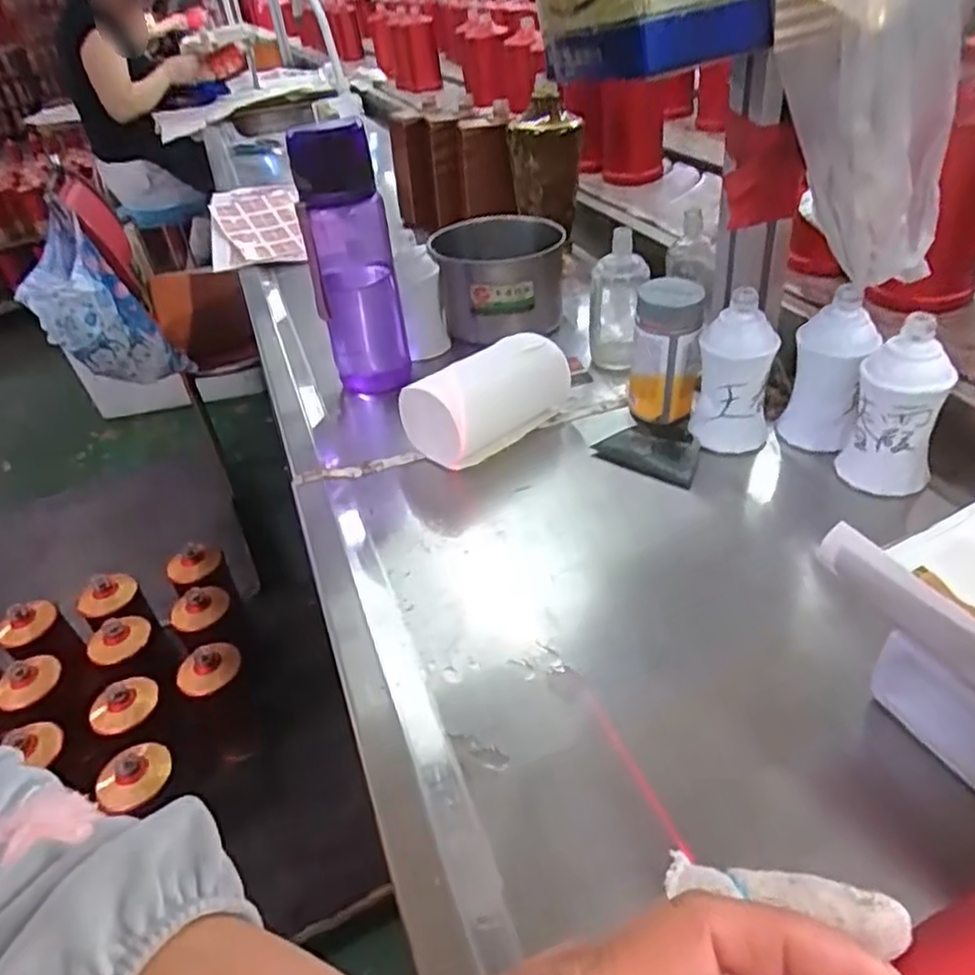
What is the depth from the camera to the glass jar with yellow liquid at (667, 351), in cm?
58.2
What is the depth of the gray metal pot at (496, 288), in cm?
75.9
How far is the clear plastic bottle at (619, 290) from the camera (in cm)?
67.5
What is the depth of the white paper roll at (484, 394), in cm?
60.0
